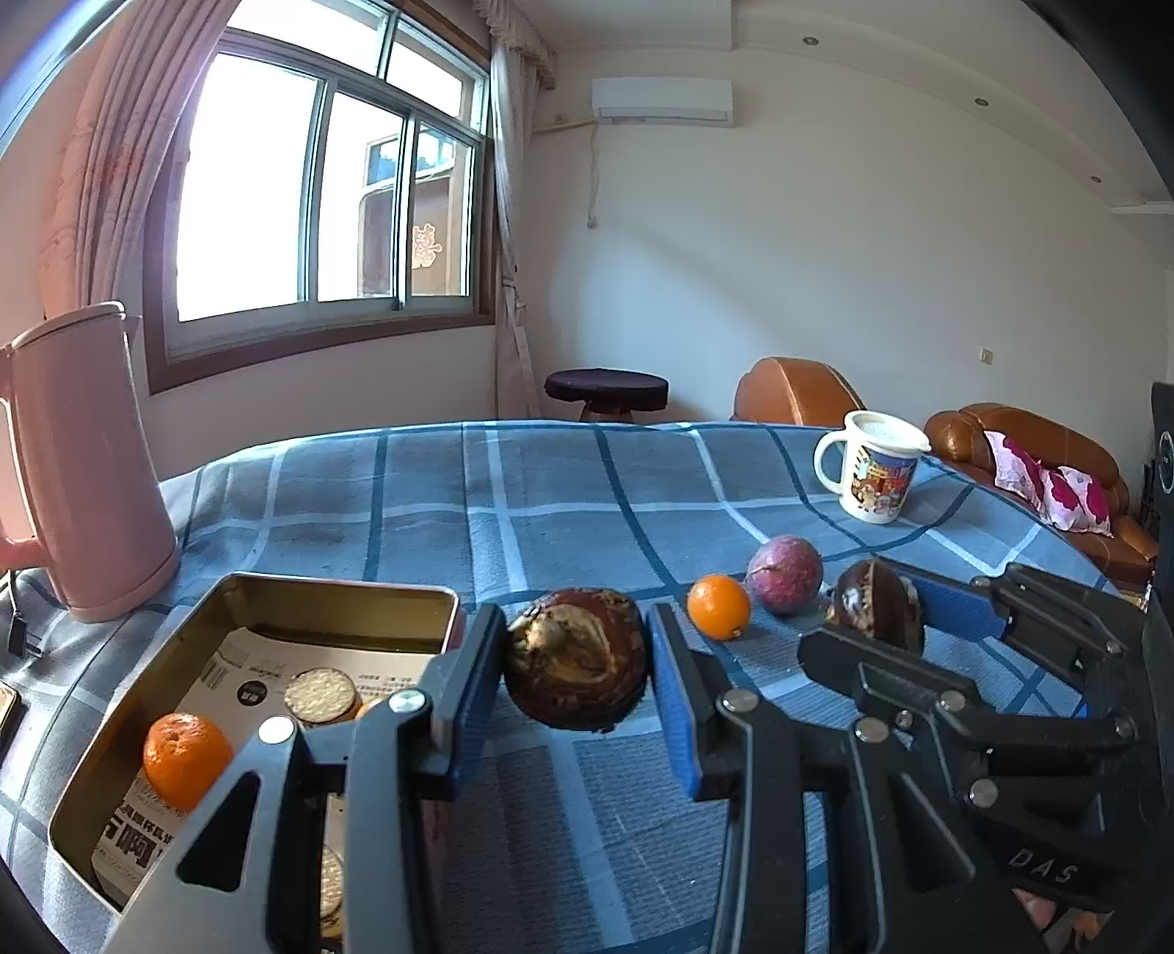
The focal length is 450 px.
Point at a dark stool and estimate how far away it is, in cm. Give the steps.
Pixel: (609, 392)
Endpoints: (546, 393), (667, 397)
Span in pixels = sqrt((667 - 546)**2 + (397 - 393)**2) = 121 px
True span ~ 57.2 cm
Distance from the camera = focal length * true span / span in pixels = 450 * 57.2 / 121 = 212.7 cm
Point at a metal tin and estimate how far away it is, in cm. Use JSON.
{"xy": [344, 614], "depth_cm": 21.4}
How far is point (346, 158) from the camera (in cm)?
110.2
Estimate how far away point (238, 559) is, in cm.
27.8
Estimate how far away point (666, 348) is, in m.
2.375
